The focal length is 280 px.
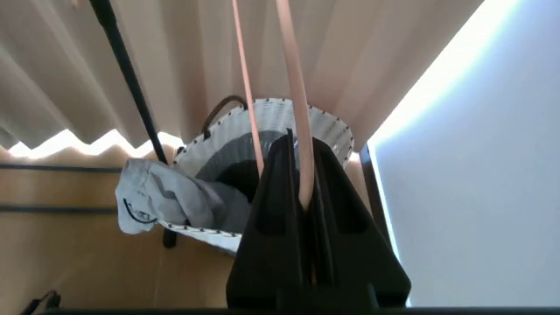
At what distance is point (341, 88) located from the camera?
3.434 feet

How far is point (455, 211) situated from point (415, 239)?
199 millimetres

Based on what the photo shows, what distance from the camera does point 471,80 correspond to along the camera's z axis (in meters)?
0.739

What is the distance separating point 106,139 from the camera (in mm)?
1066

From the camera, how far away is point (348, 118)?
1.169 metres

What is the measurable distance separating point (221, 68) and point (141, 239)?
626 mm

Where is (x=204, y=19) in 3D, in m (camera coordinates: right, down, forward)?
(-0.188, -0.353, 0.722)

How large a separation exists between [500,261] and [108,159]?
4.003 feet

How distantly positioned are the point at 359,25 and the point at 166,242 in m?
0.907

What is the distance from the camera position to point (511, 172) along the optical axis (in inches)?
24.78

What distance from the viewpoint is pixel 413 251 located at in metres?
0.938

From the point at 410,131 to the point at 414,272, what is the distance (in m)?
0.469

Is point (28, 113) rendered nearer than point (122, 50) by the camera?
No

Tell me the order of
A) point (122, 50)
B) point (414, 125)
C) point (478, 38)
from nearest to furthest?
point (122, 50)
point (478, 38)
point (414, 125)

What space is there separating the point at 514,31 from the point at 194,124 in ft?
3.347

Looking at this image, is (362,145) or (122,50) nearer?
(122,50)

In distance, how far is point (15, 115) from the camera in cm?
92.0

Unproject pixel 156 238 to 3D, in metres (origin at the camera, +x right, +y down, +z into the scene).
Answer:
(-0.413, 0.272, 0.962)

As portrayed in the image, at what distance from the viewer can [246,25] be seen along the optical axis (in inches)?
29.53

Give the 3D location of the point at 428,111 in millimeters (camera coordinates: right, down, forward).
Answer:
(471, -146, 888)

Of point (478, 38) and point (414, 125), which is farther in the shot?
point (414, 125)

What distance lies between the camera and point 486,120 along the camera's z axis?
2.282 ft

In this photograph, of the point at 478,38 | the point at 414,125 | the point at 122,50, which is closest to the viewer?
the point at 122,50
